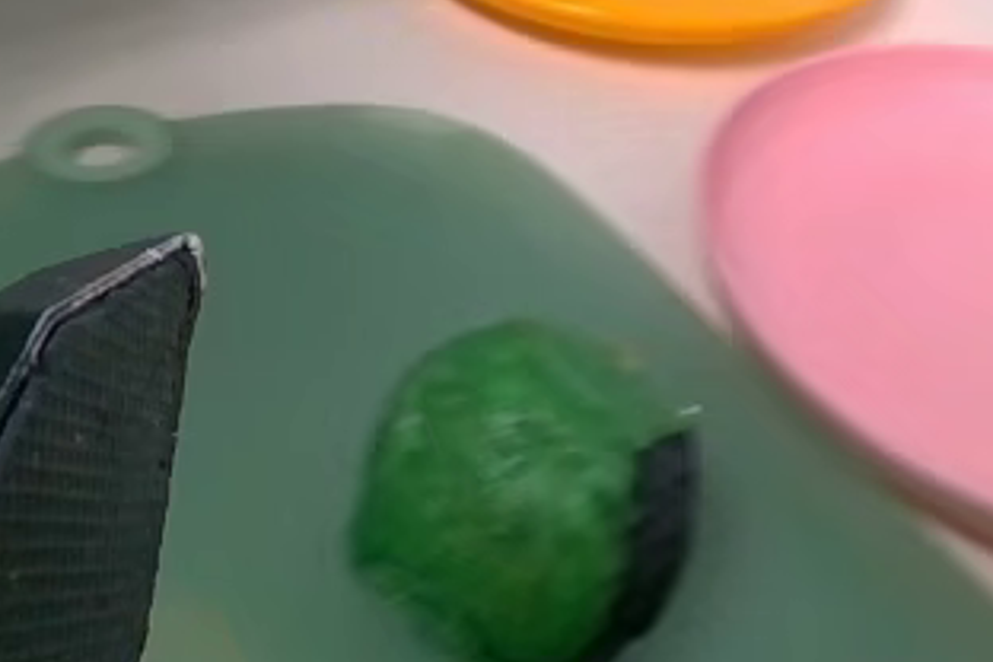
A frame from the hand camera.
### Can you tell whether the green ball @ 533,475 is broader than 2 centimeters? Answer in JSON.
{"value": true}

